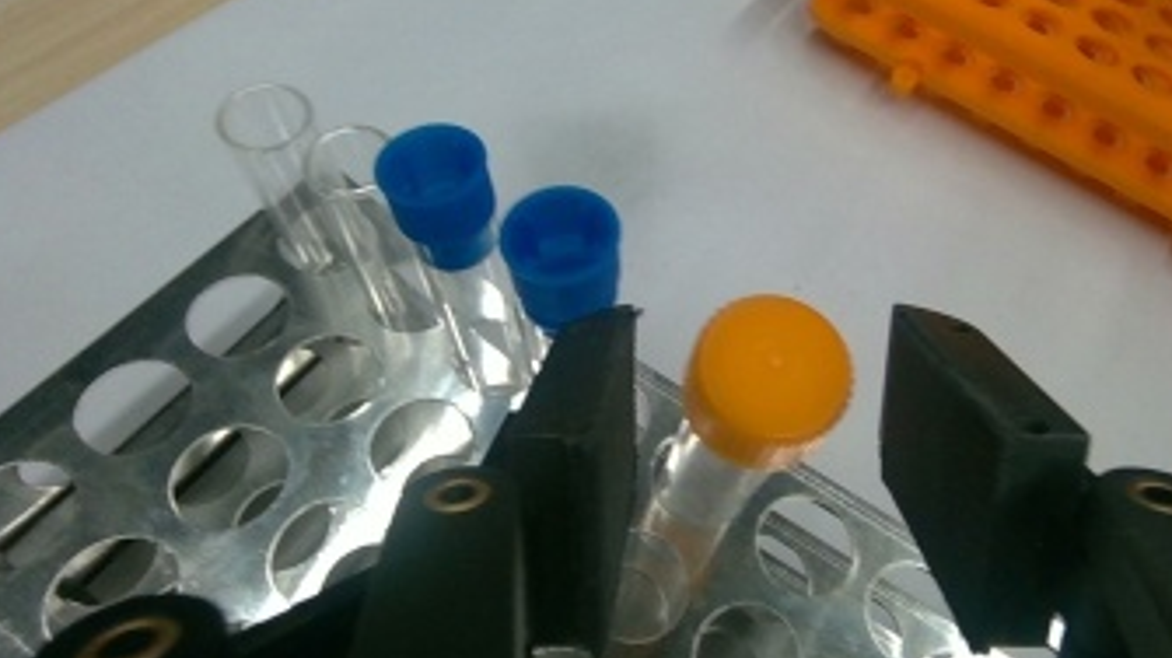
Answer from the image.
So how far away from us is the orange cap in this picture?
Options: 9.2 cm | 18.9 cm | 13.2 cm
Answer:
9.2 cm
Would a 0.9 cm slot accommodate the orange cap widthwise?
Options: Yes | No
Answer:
No
